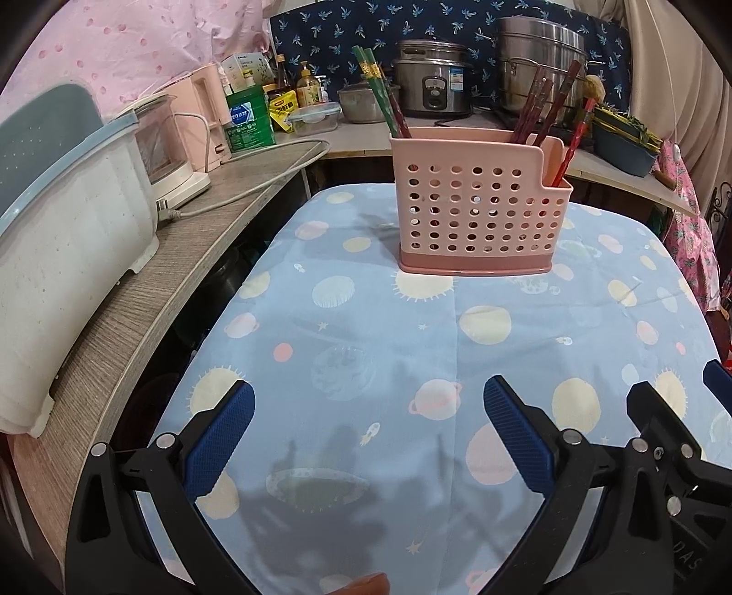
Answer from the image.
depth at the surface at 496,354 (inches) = 9
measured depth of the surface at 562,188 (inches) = 8
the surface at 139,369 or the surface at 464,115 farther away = surface at 464,115
